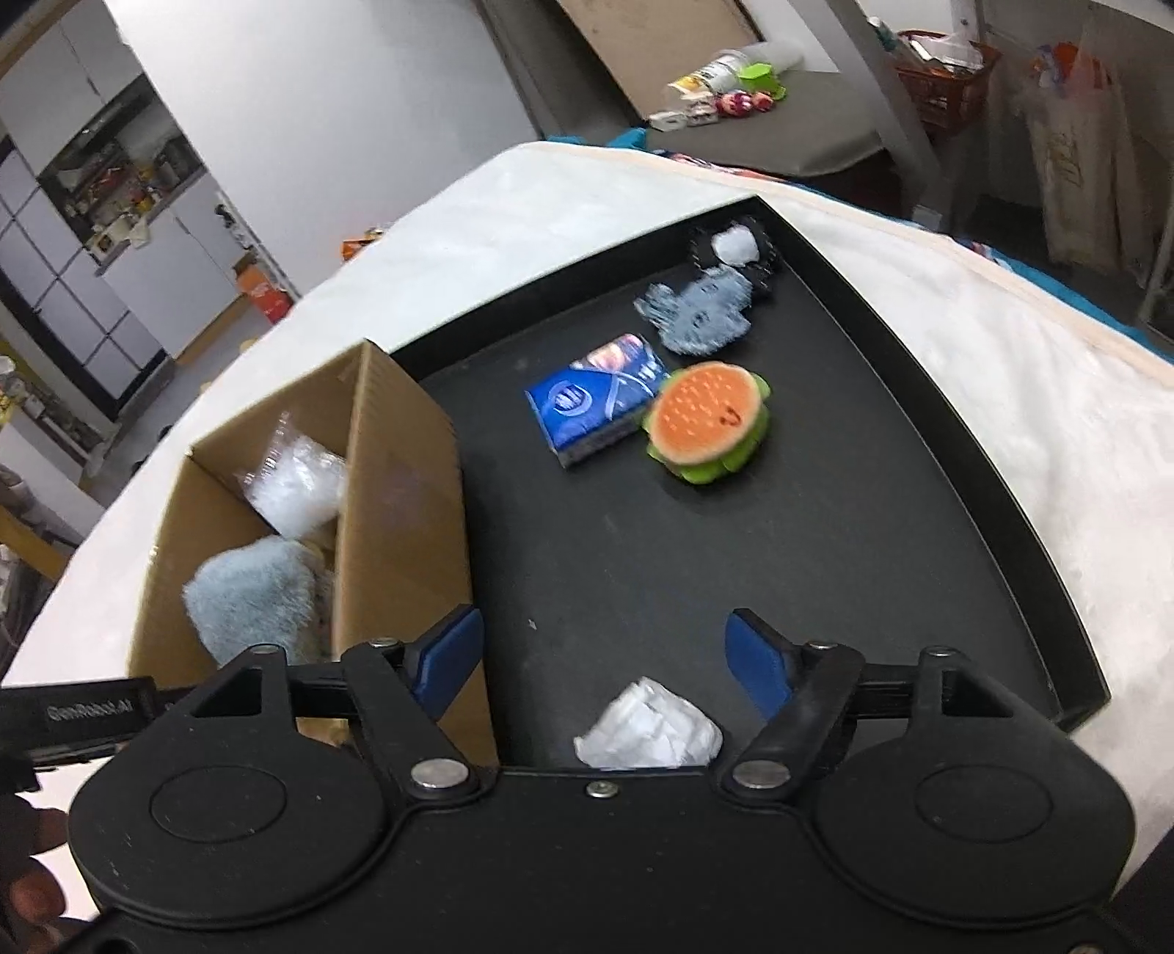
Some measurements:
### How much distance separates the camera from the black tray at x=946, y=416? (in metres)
About 0.187 m.

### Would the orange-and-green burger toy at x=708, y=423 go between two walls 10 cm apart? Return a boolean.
True

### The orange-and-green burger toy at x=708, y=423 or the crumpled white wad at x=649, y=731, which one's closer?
The crumpled white wad.

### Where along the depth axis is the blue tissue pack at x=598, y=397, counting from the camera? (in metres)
About 0.257 m.

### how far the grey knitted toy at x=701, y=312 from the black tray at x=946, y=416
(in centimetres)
About 13.4 cm.

